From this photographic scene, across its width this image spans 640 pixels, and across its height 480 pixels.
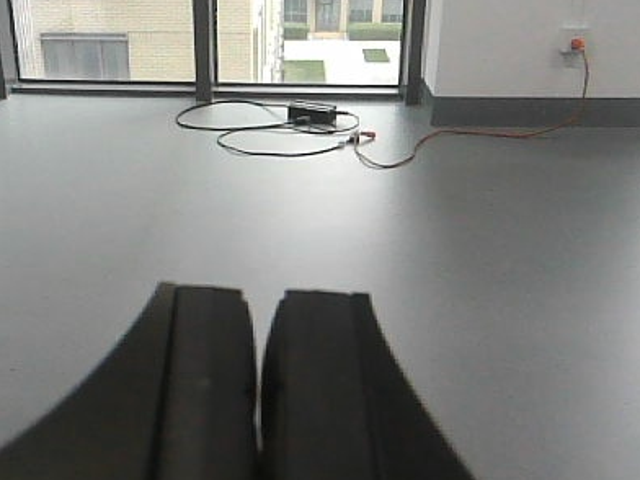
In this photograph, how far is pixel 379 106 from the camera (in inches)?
120.76

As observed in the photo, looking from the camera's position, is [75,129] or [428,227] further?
[75,129]

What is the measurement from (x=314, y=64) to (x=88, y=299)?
5.470 ft

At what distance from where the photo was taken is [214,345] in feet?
0.340

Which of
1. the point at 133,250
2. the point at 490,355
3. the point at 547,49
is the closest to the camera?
the point at 490,355

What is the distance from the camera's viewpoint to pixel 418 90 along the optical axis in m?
3.081

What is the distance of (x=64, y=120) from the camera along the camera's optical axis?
9.399 ft

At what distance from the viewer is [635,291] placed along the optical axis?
1.927m

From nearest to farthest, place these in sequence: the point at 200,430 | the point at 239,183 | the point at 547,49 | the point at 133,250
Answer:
1. the point at 200,430
2. the point at 133,250
3. the point at 239,183
4. the point at 547,49

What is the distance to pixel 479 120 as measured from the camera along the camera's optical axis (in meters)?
2.920

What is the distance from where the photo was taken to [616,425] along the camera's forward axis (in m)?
1.518

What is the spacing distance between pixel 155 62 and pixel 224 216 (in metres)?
1.220

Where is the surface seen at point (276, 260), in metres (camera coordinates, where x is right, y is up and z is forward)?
(-0.105, -0.050, 1.995)

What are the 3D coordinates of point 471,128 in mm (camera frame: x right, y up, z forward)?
(532, 398, 2886)

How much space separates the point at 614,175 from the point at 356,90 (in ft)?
3.444

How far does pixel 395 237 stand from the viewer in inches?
83.64

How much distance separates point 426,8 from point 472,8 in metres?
0.234

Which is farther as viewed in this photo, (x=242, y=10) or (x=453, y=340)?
(x=242, y=10)

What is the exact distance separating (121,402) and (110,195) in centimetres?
229.3

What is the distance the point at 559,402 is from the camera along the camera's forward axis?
156.2cm

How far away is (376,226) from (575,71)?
44.99 inches

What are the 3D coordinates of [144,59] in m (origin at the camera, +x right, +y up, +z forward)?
(-0.703, 0.727, 3.150)

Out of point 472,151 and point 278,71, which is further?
point 278,71
